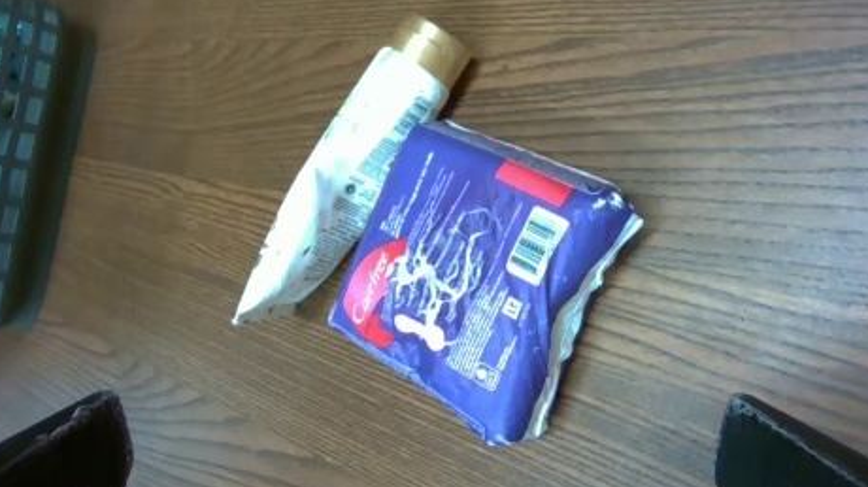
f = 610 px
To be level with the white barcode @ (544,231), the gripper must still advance 0.18 m.
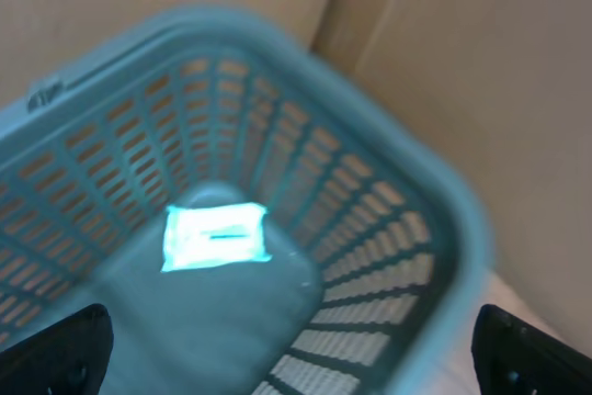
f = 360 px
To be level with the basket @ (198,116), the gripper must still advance 0.27 m.
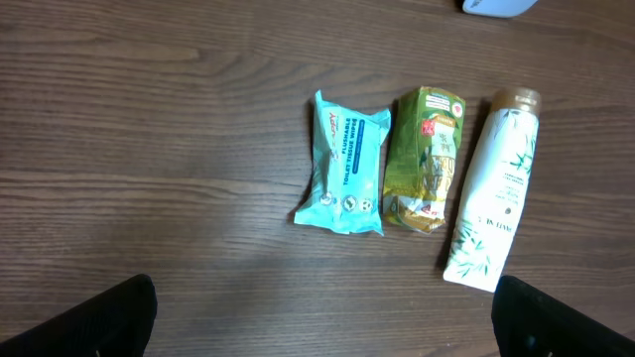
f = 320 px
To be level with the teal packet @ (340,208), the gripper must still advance 0.17 m.
